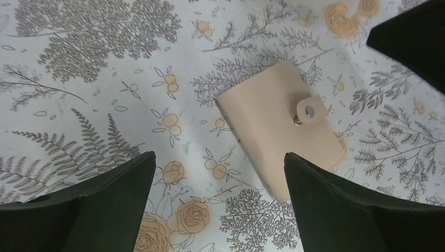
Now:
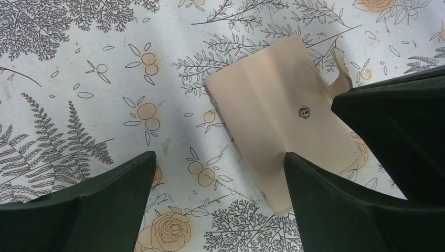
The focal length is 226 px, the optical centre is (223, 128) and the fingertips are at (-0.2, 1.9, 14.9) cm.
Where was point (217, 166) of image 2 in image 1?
[227, 162]
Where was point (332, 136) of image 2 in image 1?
[322, 138]
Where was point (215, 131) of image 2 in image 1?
[225, 134]
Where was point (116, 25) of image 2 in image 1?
[143, 53]
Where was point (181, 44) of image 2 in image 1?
[195, 66]
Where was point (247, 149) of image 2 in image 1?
[253, 149]
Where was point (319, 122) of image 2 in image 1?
[311, 127]
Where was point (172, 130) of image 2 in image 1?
[191, 134]
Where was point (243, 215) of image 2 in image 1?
[250, 201]
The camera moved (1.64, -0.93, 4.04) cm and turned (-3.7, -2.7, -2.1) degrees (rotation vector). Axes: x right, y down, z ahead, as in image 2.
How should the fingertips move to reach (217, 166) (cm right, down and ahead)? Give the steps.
Same point in image 1: (227, 162)
Lens distortion: small
With the camera's turn undone = (227, 162) rotated by (3.7, 2.7, 2.1) degrees = (237, 148)
Shift in x = 237 - 217 = 20 px
Pixels from centre = 237 - 223 = 14 px
Depth = (focal length * move right - pixels from centre * move ahead) / shift = (226 * 1.64 - 14 * 4.04) / 20 = (370.64 - 56.56) / 20 = 314.08 / 20 = 15.7 cm
Right of the camera = (x - centre x) * depth / focal length = (217 - 223) * 15.7 / 226 = -0.4 cm
Down from the camera = (y - centre y) * depth / focal length = (166 - 128) * 15.7 / 226 = 2.6 cm
From the fingertips = (right, down, depth) - fingertips = (-0.4, 2.6, 15.7) - (-0.2, 1.9, 14.9) = (-0.2, 0.7, 0.8) cm
If I closed now, would that point be between the fingertips? maybe
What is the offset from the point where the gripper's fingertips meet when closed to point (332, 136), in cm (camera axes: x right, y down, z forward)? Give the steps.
Same point in image 1: (322, 138)
Lens distortion: small
With the camera's turn undone = (322, 138) rotated by (3.7, 2.7, 2.1) degrees = (335, 127)
Shift in y = 127 - 136 = -9 px, too small to triangulate
Estimated depth: about 16.2 cm
Right of the camera = (x - centre x) * depth / focal length = (332 - 223) * 16.2 / 226 = 7.8 cm
Down from the camera = (y - centre y) * depth / focal length = (136 - 128) * 16.2 / 226 = 0.6 cm
From the fingertips = (right, down, depth) - fingertips = (7.8, 0.6, 16.2) - (-0.2, 1.9, 14.9) = (8.0, -1.3, 1.3) cm
If I closed now, would that point be between the fingertips? no
